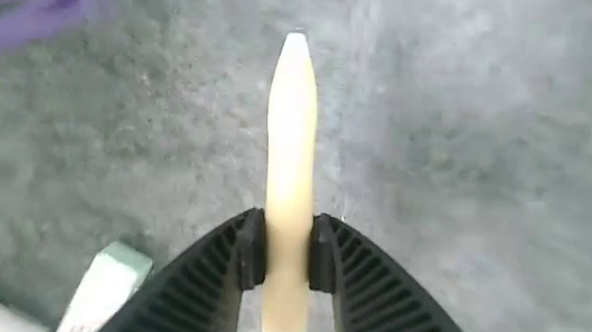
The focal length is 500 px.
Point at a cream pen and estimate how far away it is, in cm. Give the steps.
Position in the image: (291, 129)
Edges: (266, 222), (312, 224)
Apparent size = sqrt((312 - 266)^2 + (224 - 222)^2) = 46 px
True size ≈ 1.2 cm
Distance = focal length * true size / apparent size = 500 * 1.2 / 46 = 13.0 cm
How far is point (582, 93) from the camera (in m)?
0.176
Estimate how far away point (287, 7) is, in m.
0.172
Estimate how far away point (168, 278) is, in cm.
9.9
